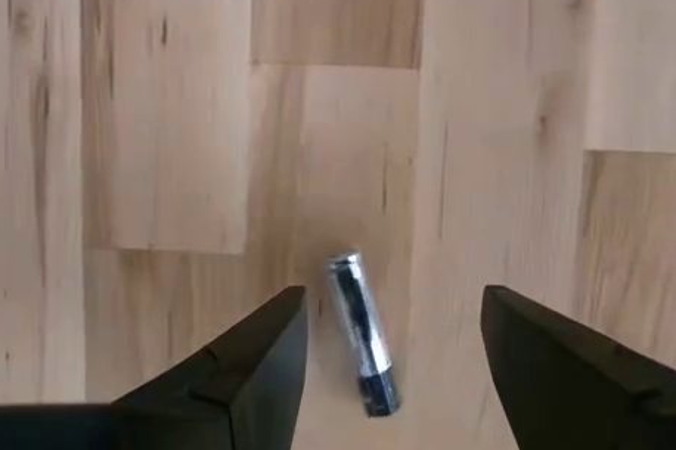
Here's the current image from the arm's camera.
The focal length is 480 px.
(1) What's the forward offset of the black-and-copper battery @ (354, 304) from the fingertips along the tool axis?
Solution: 1.3 cm.
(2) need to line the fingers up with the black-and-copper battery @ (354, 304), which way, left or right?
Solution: Left.
